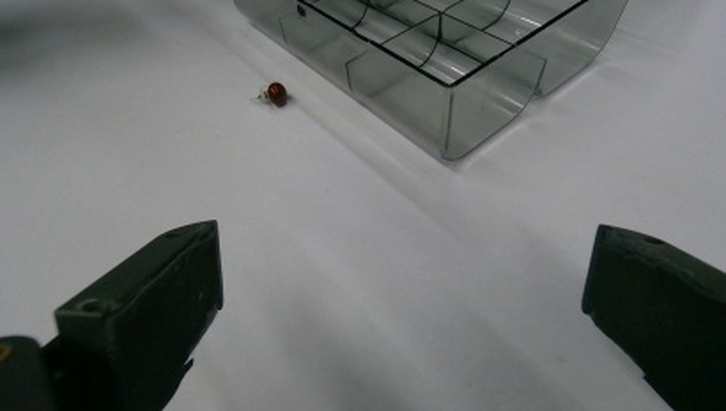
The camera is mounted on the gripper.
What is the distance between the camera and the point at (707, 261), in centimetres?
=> 12.9
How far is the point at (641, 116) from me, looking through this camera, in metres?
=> 0.172
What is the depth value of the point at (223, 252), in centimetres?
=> 15.0
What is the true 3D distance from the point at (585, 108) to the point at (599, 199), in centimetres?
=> 5.4
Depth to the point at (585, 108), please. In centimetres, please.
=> 17.8
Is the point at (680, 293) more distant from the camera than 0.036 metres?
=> yes
